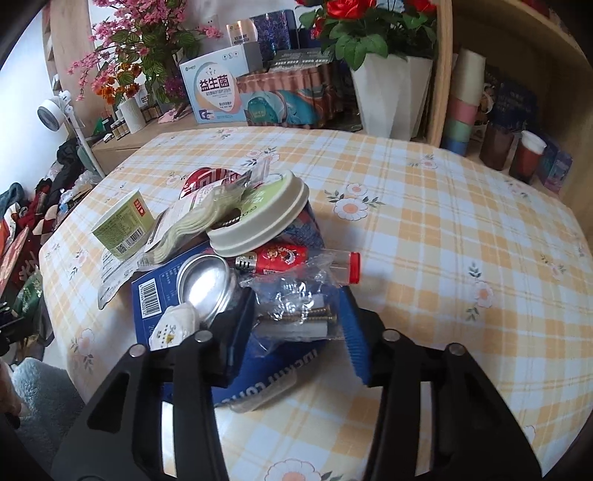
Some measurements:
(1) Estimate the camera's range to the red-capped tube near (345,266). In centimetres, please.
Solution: ~14.7 cm.
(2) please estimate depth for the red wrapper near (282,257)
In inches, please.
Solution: ~5.9 in.
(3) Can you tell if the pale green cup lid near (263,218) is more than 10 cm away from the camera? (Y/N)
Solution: Y.
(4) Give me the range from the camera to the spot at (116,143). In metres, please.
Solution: ~0.899 m.
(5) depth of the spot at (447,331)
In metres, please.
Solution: ~0.153 m.
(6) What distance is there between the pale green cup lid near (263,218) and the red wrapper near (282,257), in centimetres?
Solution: ~2.8 cm.
